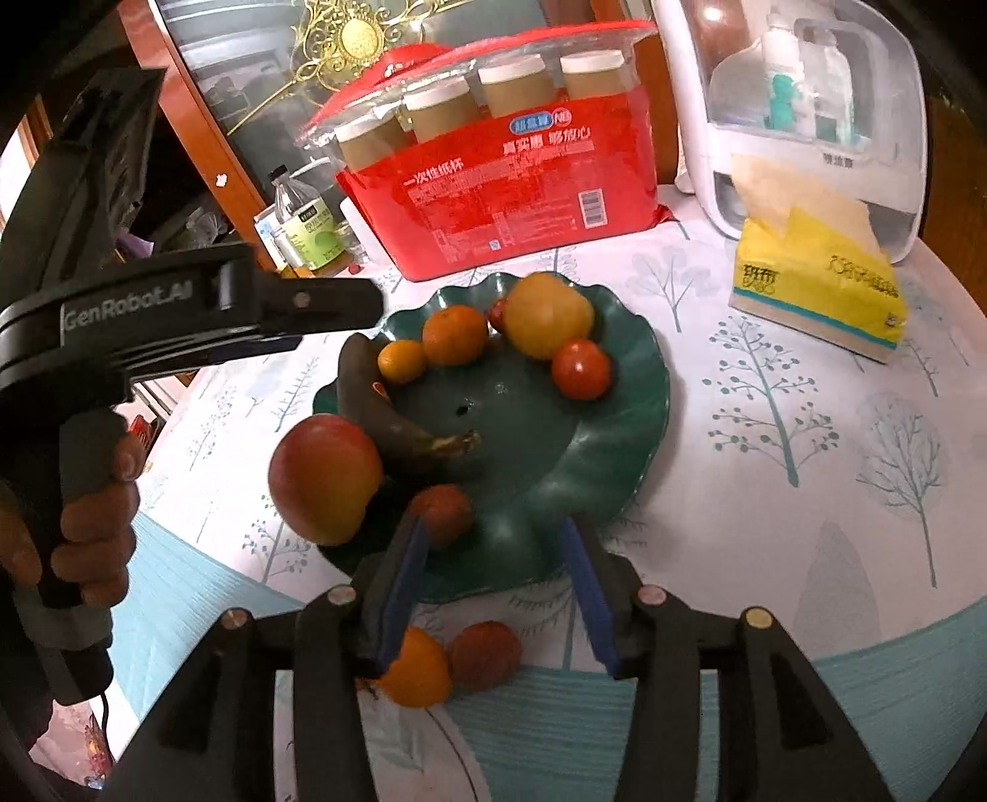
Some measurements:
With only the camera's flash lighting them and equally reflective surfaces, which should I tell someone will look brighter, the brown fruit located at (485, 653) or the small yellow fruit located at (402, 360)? the brown fruit
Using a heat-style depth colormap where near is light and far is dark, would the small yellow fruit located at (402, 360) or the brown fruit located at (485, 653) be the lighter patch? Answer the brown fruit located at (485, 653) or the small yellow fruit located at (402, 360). the brown fruit
